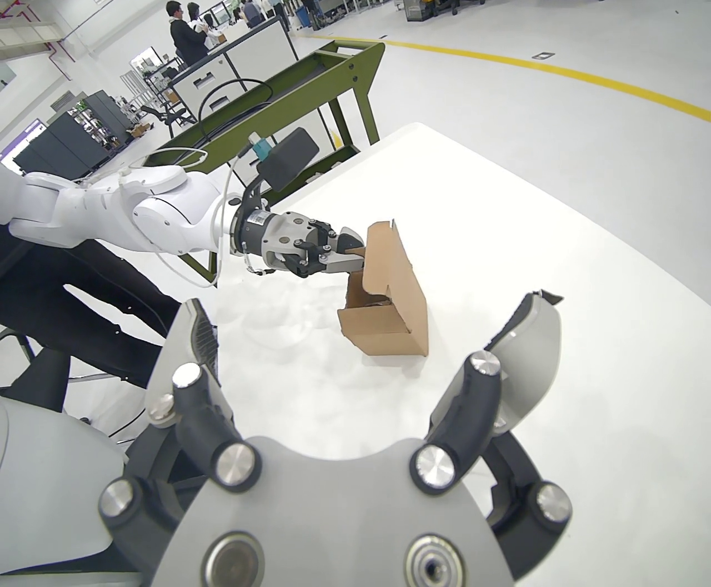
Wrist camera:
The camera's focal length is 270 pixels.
| range to point [100, 321] (centimetres) | 80.4 |
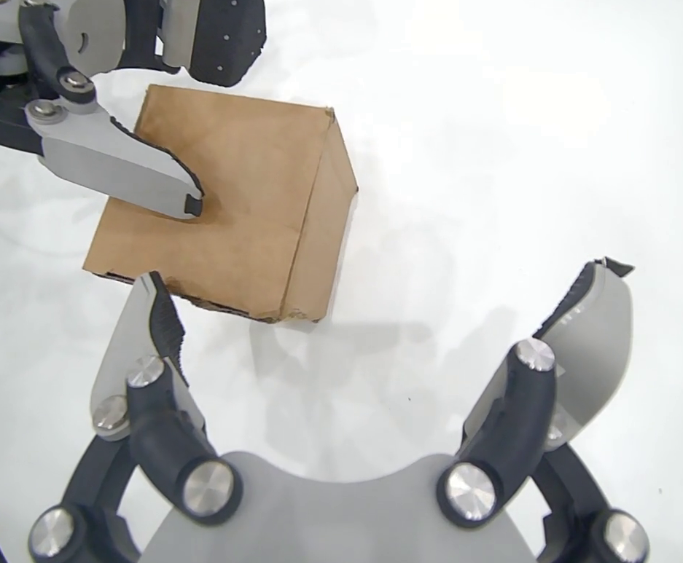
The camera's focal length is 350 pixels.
| range to point [452, 373] (centimetres) | 19.4 |
